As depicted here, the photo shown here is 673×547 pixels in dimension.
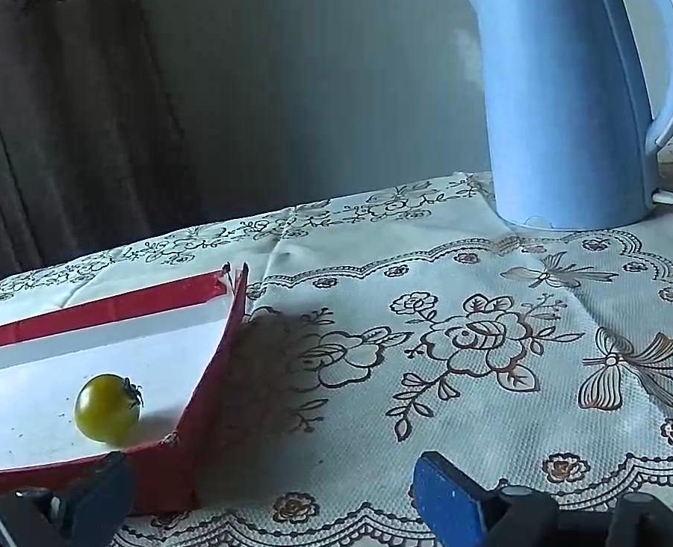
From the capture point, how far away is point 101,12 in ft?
3.880

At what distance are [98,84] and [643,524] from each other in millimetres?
1326

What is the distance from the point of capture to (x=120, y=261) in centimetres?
58.9

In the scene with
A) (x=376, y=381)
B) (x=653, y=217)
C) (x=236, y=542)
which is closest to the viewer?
(x=236, y=542)

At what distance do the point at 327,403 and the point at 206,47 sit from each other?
1171mm

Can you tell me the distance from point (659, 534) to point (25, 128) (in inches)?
45.20

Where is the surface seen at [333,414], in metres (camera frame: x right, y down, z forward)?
(-0.001, 0.065, 0.254)

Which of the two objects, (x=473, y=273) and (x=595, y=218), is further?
(x=595, y=218)

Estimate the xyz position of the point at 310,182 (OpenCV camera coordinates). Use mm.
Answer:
(-56, -202, 1235)

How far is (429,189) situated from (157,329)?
0.355 meters

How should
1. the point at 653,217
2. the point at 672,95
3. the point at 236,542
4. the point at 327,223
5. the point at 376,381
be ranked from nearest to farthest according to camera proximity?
the point at 236,542, the point at 376,381, the point at 672,95, the point at 653,217, the point at 327,223

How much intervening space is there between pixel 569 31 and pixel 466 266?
20.2cm

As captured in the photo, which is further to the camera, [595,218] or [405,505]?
[595,218]

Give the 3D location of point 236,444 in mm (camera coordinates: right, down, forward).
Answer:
(-45, 78, 244)

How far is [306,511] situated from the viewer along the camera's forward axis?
198 mm

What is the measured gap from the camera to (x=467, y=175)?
24.46 inches

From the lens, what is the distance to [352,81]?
1.101 metres

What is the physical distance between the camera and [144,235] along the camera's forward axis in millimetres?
1289

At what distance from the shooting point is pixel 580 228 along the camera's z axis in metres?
0.414

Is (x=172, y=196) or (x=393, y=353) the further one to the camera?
(x=172, y=196)

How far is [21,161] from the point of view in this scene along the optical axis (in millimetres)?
955

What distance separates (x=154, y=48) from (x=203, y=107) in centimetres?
21.8

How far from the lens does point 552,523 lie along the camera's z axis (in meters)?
0.083
